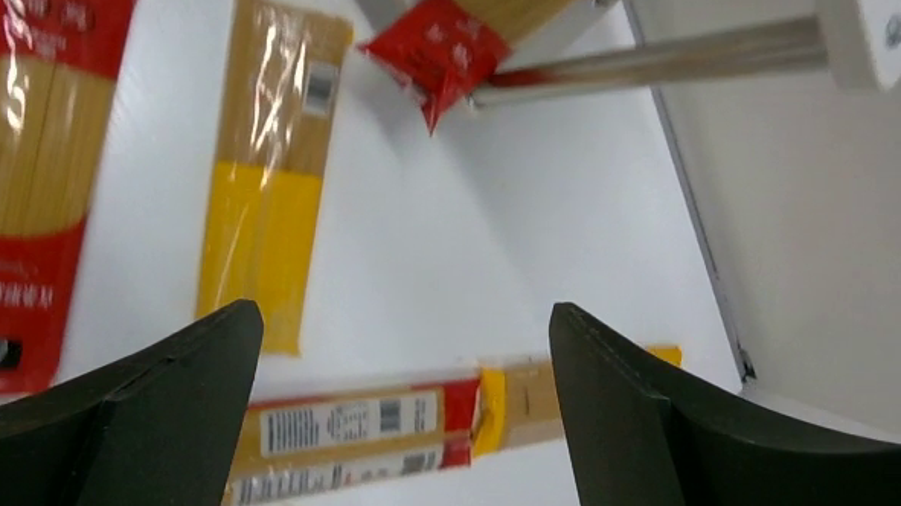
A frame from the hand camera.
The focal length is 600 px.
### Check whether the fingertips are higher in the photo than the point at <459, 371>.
Yes.

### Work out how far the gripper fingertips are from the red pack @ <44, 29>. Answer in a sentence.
The gap from the gripper tips to the red pack @ <44, 29> is around 348 millimetres.

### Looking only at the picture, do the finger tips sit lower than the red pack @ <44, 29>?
Yes.

